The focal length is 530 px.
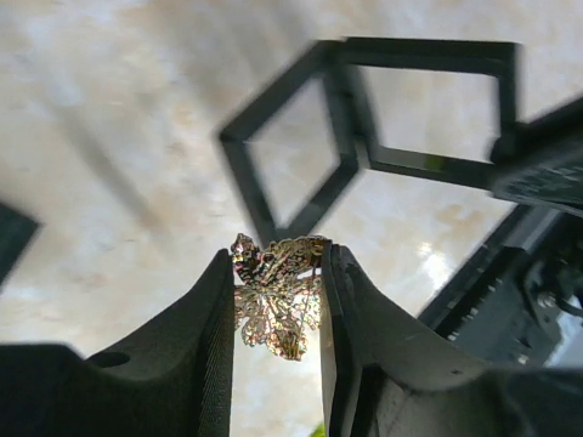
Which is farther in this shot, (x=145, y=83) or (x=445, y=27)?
(x=445, y=27)

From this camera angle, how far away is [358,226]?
12.97 inches

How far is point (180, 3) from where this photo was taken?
9.57 inches

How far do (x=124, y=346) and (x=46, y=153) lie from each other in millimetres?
167

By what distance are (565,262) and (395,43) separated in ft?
1.15

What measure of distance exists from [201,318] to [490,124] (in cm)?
35.1

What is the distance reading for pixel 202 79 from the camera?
25.5cm

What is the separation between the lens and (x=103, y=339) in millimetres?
248

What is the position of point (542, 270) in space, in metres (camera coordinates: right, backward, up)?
(0.211, -0.445, -0.043)

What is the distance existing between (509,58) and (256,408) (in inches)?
9.01

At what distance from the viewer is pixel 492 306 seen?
1.385ft

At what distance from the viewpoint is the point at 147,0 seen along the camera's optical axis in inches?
9.20

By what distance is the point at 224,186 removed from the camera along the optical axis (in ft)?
0.89

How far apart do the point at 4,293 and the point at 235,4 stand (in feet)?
0.56

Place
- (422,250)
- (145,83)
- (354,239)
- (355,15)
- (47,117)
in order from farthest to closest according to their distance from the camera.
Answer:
(422,250) → (354,239) → (355,15) → (145,83) → (47,117)

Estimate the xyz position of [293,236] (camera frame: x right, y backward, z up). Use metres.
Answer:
(0.001, -0.225, -0.007)

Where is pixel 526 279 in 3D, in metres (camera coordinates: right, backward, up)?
(0.192, -0.434, -0.050)

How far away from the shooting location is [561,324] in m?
0.48

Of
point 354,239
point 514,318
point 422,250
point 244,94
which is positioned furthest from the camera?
point 514,318

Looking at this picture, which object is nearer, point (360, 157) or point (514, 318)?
point (360, 157)

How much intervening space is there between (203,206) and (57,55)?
9.7cm

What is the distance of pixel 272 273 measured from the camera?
0.15m

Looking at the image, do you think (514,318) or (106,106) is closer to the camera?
(106,106)
